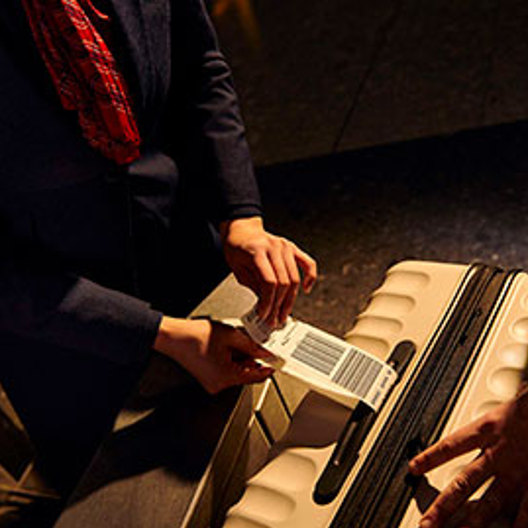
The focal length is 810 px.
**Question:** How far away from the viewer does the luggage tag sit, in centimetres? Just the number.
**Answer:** 109.2

